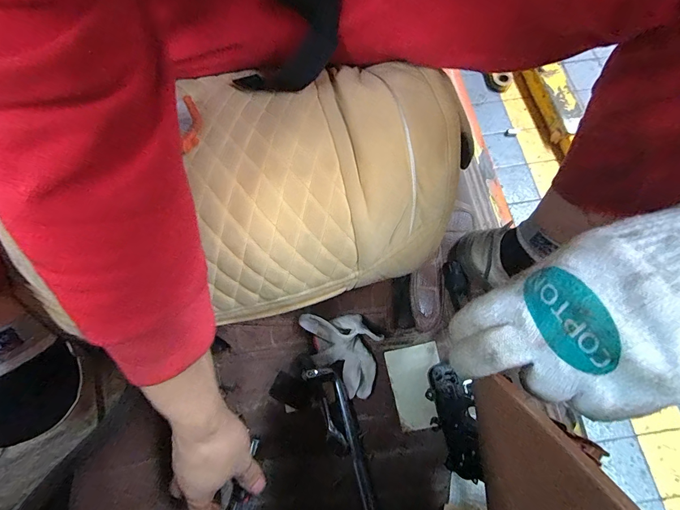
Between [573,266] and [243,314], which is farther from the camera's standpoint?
[243,314]

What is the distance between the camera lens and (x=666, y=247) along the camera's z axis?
0.561 ft

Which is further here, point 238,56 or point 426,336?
point 426,336

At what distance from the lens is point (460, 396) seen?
0.427 metres

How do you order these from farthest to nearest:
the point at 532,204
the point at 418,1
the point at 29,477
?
the point at 532,204
the point at 29,477
the point at 418,1

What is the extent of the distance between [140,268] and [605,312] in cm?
26.6

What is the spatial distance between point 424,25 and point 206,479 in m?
0.443

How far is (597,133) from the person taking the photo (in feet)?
1.011

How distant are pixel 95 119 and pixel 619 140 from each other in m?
0.388

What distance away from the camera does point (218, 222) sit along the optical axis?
299 mm

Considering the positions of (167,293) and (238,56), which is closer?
(167,293)

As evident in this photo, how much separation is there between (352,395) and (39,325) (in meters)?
0.378

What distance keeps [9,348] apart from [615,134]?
567 millimetres

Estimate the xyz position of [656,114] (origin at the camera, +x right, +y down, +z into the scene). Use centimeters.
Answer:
(24.4, -10.9, 25.8)

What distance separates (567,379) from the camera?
0.190 m

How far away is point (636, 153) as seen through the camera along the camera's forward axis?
0.941ft

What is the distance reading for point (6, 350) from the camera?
0.295m

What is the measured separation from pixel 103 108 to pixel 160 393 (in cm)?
20.6

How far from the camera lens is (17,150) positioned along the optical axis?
157mm

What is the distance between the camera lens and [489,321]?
0.214 metres

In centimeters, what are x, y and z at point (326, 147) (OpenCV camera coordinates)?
(-1.3, -10.1, 31.4)

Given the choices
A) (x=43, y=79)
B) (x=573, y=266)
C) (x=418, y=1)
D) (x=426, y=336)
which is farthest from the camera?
(x=426, y=336)

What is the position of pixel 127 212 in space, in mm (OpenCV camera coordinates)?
(-125, -25, 196)
